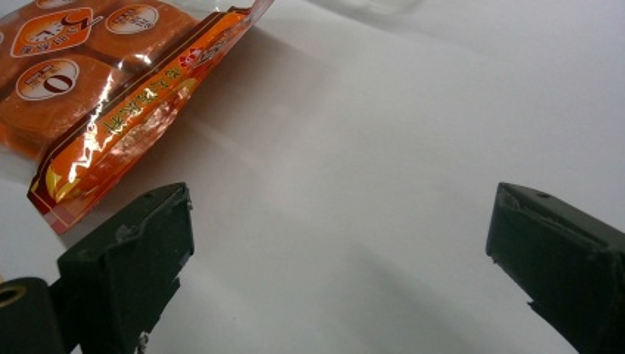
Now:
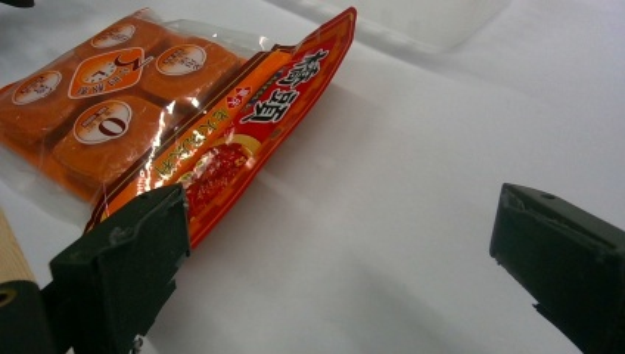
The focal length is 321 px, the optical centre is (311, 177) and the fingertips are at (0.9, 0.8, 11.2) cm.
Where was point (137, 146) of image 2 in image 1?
[85, 102]
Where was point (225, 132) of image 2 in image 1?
[177, 90]
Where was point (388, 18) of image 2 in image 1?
out of view
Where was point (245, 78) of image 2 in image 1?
[199, 39]
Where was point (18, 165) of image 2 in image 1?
out of view
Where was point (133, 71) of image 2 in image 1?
[81, 30]
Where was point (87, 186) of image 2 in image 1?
[32, 142]
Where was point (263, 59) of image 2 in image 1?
[218, 20]
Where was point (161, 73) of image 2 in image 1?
[111, 31]
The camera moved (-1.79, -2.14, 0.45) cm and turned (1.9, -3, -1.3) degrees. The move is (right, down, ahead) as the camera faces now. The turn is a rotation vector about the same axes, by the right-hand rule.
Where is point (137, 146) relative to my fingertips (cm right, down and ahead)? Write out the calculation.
Same point in image 1: (85, 102)
Lens distortion: small
With the camera's turn undone = (85, 102) rotated by (-1.9, 3, 1.3) degrees = (112, 111)
Disparity in y = 111 - 146 = -35 px
Pixels from centre = 111 - 177 = -66 px
Depth = (focal length * move down - pixels from centre * move ahead) / disparity = (321 * (-2.14) - (-66) * 0.45) / (-35) = (-686.94 - (-29.7)) / (-35) = -657.24 / (-35) = 18.8 cm
Right of the camera = (x - centre x) * depth / focal length = (137 - 311) * 18.8 / 321 = -10.2 cm
Down from the camera = (y - centre y) * depth / focal length = (146 - 177) * 18.8 / 321 = -1.8 cm
From the fingertips = (right, down, depth) - fingertips = (-10.2, -1.8, 18.8) - (0.9, 0.8, 11.2) = (-11.1, -2.6, 7.6) cm
Between the fingers? no
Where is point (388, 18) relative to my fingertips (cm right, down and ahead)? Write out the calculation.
Same point in image 1: out of view, so can't triangulate
Estimated depth ~ 26.8 cm
Right of the camera = (x - centre x) * depth / focal length = (388 - 311) * 26.8 / 321 = 6.4 cm
Down from the camera = (y - centre y) * depth / focal length = (18 - 177) * 26.8 / 321 = -13.3 cm
From the fingertips = (right, down, depth) - fingertips = (6.4, -13.3, 26.8) - (0.9, 0.8, 11.2) = (5.5, -14.1, 15.6) cm
Between the fingers? no
